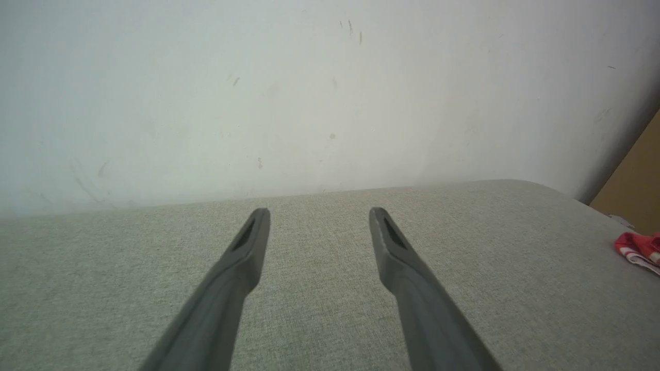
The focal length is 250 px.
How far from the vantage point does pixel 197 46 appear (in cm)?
33.0

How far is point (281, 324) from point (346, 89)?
353 millimetres

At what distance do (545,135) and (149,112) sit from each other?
84.8 centimetres

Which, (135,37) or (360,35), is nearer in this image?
(135,37)

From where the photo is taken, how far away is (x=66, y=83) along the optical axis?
1.002 feet

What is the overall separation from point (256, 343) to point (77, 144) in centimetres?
39.1

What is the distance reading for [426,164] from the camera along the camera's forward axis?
21.83 inches

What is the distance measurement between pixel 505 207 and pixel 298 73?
357 millimetres

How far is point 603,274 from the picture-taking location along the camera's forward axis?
0.243m

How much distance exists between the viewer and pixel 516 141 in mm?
603

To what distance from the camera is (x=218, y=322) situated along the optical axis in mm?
61

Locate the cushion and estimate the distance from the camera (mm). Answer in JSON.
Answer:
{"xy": [319, 288], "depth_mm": 197}

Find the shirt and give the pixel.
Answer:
(638,250)

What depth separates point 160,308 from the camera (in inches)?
6.71

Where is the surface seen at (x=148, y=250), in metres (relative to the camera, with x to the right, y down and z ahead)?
(-0.160, 0.064, 0.224)

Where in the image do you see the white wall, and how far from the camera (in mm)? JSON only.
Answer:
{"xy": [310, 93], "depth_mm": 404}

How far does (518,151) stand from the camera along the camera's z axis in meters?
0.626

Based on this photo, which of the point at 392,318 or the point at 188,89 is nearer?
the point at 392,318

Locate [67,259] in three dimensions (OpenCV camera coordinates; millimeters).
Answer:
(-221, 68, 205)

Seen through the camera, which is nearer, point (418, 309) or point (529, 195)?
point (418, 309)
